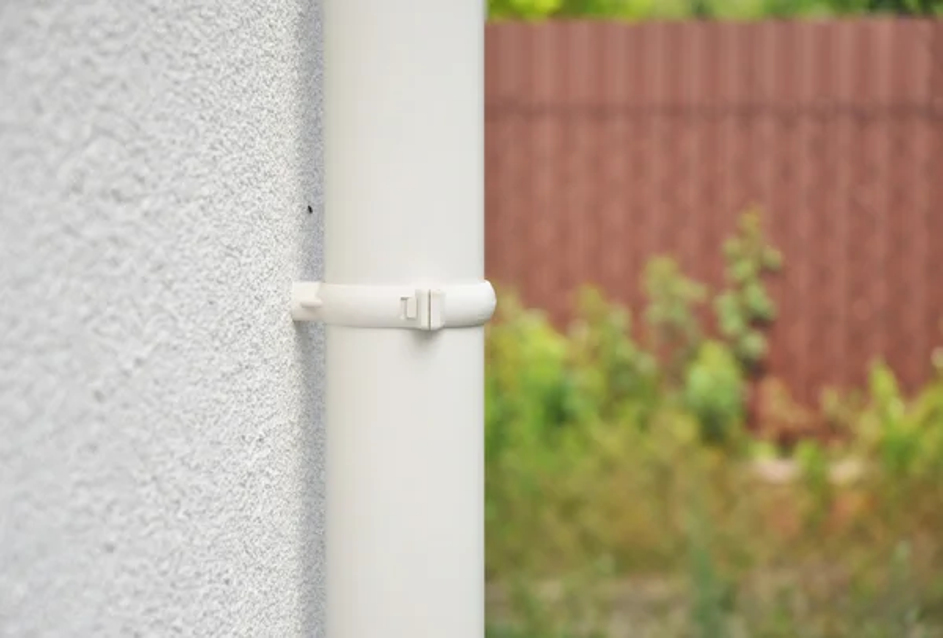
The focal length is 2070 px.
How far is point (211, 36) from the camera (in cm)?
111.1
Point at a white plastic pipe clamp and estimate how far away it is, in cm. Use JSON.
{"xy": [393, 305], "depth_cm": 116.7}
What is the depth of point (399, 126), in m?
1.172
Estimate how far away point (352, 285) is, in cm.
117.5
